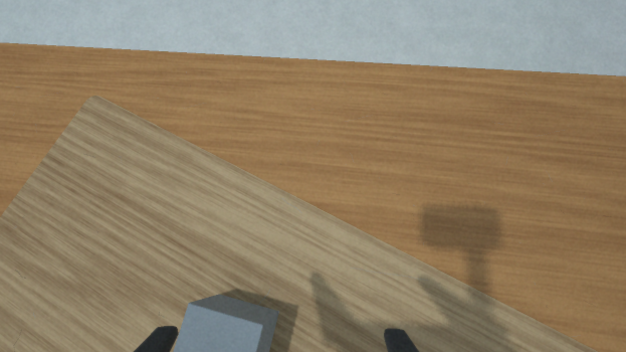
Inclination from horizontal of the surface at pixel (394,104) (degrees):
0
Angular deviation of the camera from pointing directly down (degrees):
17
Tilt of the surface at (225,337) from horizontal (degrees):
0
